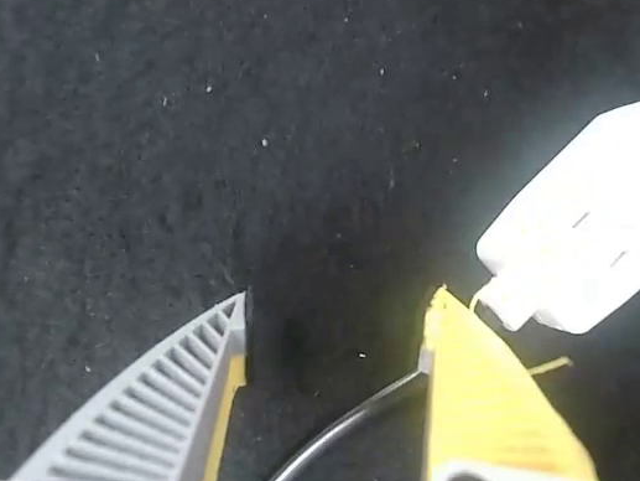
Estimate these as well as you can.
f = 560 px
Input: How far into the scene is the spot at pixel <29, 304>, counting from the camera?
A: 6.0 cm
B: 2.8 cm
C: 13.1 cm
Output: C
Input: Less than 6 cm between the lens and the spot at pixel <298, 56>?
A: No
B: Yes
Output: A
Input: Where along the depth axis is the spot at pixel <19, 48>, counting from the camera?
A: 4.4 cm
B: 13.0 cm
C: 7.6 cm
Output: B
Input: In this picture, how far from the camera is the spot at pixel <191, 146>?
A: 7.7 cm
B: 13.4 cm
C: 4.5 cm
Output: B
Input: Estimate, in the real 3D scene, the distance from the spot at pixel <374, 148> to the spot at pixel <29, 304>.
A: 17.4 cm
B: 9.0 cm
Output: B
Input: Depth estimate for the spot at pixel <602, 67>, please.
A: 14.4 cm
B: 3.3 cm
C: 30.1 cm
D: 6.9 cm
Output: A
